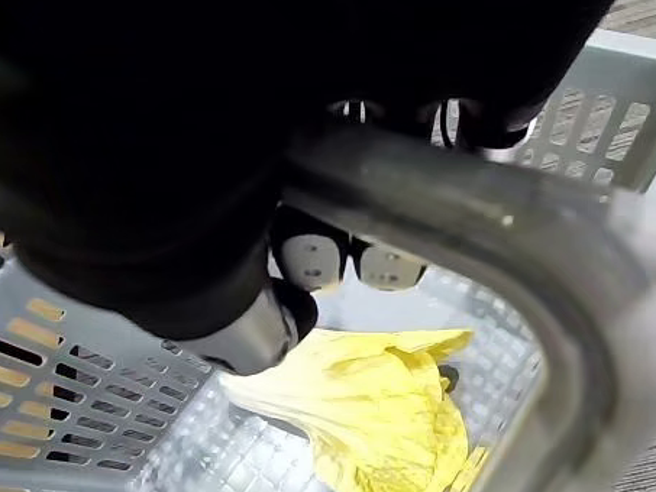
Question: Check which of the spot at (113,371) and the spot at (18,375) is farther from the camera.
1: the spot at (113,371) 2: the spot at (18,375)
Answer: 1

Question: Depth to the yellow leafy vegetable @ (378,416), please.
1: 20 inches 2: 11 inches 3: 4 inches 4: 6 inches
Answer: 2

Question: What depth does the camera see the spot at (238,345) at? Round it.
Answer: 3 inches

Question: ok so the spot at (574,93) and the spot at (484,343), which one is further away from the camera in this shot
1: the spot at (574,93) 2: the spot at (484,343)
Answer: 2

